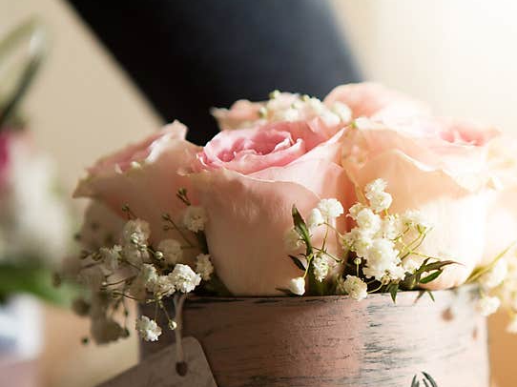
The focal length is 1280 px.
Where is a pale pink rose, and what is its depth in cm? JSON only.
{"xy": [450, 187], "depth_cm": 43.7}
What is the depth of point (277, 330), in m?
0.434
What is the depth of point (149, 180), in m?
0.450
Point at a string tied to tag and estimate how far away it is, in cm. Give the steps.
Location: (179, 336)
Opposite edges: (178, 295), (181, 376)
Size in the image = √((181 - 178)² + (376 - 295)²) = 81 px
Physical size ≈ 2.8 cm
Distance from the camera = focal length · physical size / size in the image = 1280 · 2.8 / 81 = 44.2 cm
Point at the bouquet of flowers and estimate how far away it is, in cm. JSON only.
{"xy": [308, 213], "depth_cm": 43.1}
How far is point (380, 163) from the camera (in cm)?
43.3
